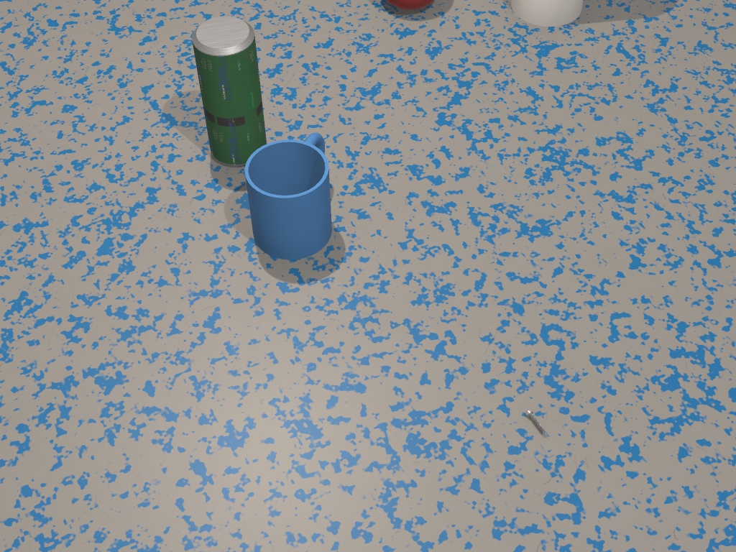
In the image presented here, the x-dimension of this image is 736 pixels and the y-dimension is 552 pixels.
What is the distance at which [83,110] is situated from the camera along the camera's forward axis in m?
1.016

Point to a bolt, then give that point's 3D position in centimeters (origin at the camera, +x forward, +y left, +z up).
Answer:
(530,415), at (78.0, -12.3, -10.5)

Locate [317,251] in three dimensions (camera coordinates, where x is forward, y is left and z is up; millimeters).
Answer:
(892, 44, 21)

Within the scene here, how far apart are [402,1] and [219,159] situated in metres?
0.281

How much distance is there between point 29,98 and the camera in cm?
102.9

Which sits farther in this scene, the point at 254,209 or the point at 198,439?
the point at 254,209

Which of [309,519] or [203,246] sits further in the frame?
[203,246]

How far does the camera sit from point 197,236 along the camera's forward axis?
90.7 cm

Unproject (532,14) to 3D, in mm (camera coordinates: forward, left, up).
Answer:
(1092, -174, 276)

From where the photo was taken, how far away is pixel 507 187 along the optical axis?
94.3 centimetres

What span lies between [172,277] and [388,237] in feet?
0.618

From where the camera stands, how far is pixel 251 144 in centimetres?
94.5

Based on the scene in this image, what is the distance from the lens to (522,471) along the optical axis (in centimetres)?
75.4

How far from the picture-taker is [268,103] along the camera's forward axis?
102.1cm

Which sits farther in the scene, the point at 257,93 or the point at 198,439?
the point at 257,93

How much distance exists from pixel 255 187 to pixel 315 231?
0.220ft

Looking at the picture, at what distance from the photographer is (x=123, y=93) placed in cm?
103.3

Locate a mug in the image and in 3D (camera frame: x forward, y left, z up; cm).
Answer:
[291, 215], at (84.6, 6.3, 5.0)

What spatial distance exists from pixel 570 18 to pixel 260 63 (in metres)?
0.331
